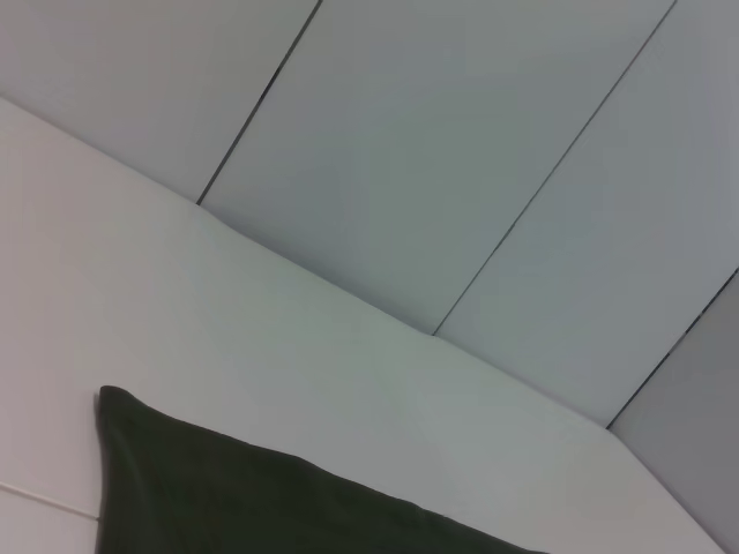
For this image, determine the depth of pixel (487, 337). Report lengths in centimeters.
about 103 cm

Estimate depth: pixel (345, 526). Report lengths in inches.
about 17 in

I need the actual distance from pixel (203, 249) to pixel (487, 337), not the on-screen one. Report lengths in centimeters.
about 48 cm

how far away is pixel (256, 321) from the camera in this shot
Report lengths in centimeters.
about 64 cm

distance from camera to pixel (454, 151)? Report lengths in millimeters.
about 920 mm

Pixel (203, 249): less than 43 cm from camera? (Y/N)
N

